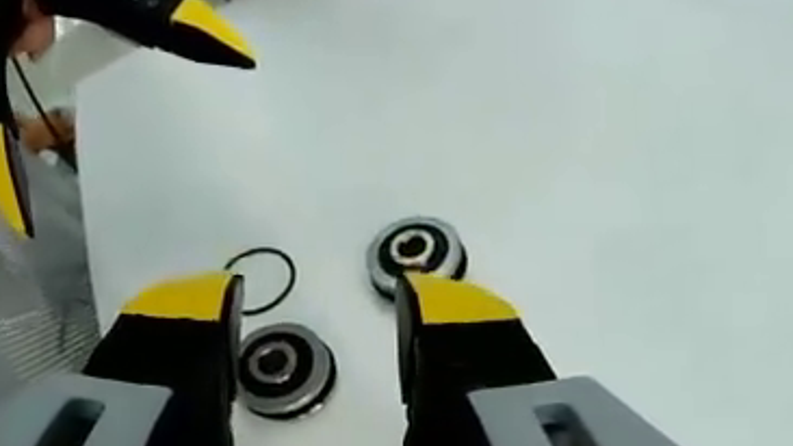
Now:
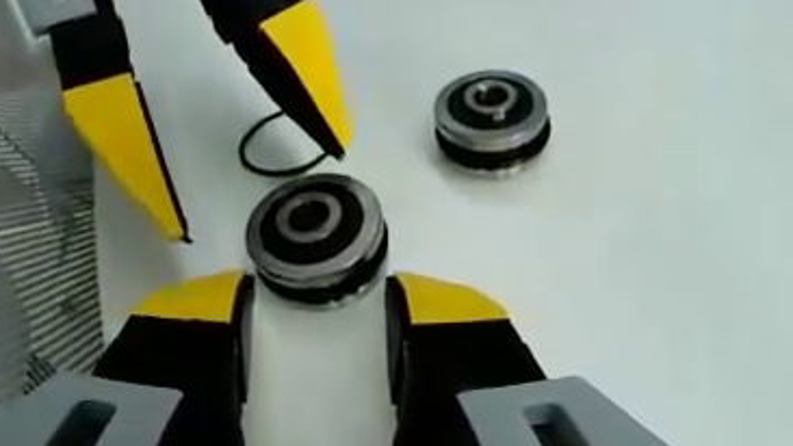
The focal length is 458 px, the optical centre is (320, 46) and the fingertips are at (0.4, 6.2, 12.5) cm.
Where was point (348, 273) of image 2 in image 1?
[306, 401]
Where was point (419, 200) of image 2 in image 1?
[361, 335]
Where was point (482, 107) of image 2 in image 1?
[405, 258]
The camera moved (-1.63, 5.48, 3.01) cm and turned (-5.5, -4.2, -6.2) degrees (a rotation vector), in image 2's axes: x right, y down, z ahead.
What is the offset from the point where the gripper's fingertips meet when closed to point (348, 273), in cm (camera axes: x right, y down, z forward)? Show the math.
Same point in image 1: (306, 401)
Lens distortion: too large to triangulate
Depth by eye: about 11.3 cm
Right of the camera: about 0.7 cm
Down from the camera: about 6.1 cm
Offset = (right, down, depth) - fingertips = (0.7, 6.1, 11.3) - (0.4, 6.2, 12.5) = (0.3, -0.1, -1.2) cm
Between the fingers? yes
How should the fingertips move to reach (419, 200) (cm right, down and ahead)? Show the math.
Same point in image 1: (361, 335)
Lens distortion: too large to triangulate
Depth by eye: about 14.8 cm
Right of the camera: about 3.4 cm
Down from the camera: about 5.3 cm
Offset = (right, down, depth) - fingertips = (3.4, 5.3, 14.8) - (0.4, 6.2, 12.5) = (3.0, -0.9, 2.3) cm
Between the fingers? no
